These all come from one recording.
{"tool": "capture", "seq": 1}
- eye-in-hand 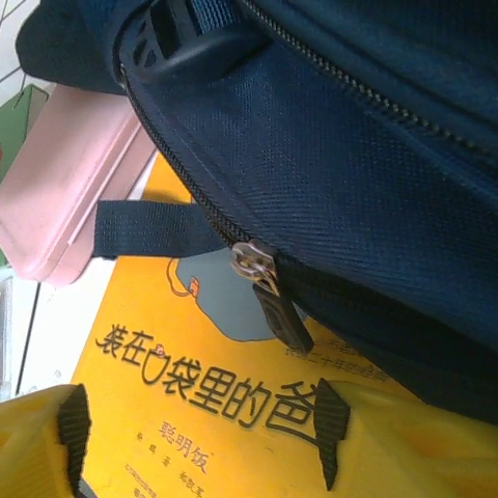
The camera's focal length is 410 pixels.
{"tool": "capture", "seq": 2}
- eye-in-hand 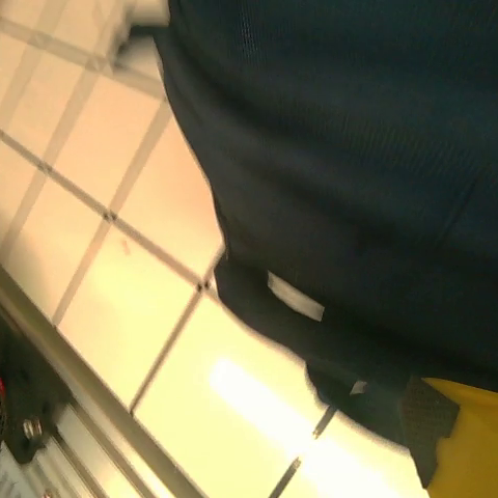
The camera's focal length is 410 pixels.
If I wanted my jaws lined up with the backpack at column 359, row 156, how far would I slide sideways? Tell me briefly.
Something like 4 centimetres to the right.

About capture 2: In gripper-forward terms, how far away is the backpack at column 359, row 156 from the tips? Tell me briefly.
Estimated 5 centimetres.

